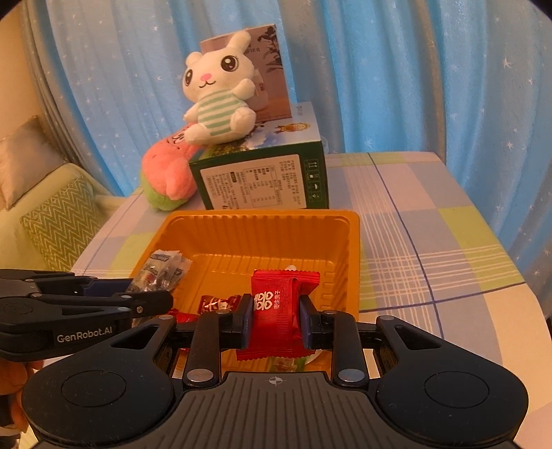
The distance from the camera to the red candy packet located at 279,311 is 12.8cm.
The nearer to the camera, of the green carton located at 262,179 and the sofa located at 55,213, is the green carton.
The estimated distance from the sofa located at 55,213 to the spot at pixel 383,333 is 127.7cm.
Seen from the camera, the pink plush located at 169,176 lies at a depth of 43.5cm.
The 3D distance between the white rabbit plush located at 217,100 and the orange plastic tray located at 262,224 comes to 19.7cm.
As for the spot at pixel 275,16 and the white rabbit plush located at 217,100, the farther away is the spot at pixel 275,16.
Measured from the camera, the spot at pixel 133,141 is 94.1cm away.
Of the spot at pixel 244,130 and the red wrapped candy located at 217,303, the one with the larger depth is the spot at pixel 244,130.
